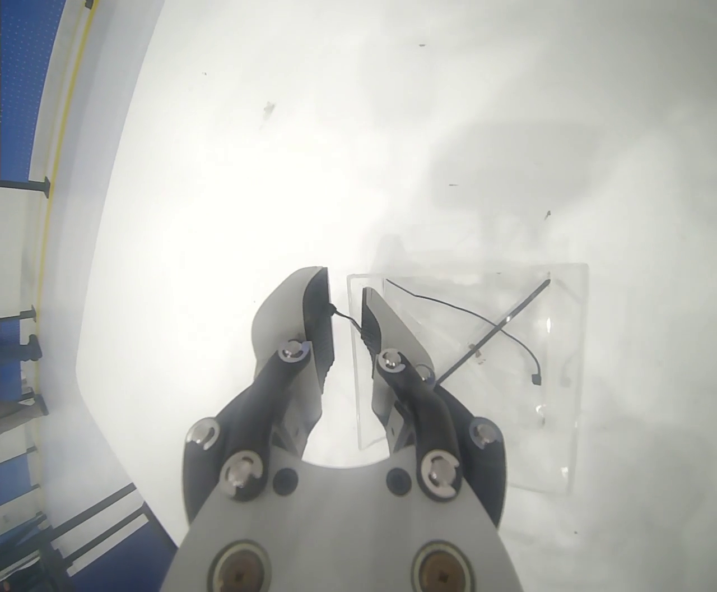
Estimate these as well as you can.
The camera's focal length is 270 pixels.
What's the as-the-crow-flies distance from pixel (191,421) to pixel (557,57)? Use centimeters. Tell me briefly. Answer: Roughly 39.6cm.
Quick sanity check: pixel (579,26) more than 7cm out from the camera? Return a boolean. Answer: true
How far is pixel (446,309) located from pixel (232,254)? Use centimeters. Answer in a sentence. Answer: It's about 17.1cm.
